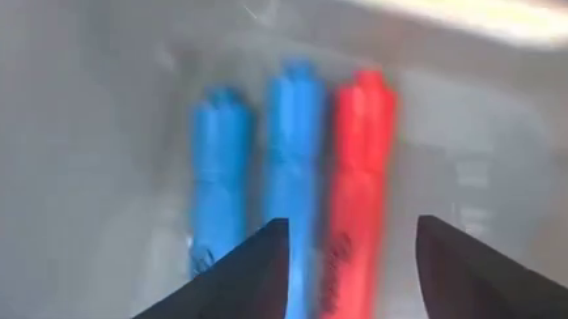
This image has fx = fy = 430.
How far does the hand need to go straight ahead to be even with the red marker at [356, 171]? Give it in millimetres. Answer in JSON.
Answer: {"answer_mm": 19}
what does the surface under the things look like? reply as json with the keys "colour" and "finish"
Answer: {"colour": "grey", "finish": "shiny"}
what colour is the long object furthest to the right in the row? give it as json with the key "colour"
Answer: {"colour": "red"}
what's the in-plane offset to the red marker at [356, 171] from the tool tip's line
Give it in millimetres. Answer in JSON. Use signs: + is left and down.
Answer: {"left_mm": -1, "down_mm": -10}
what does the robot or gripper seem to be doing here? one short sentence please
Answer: it seems to be reaching down to pick up one of the long, thin objects.
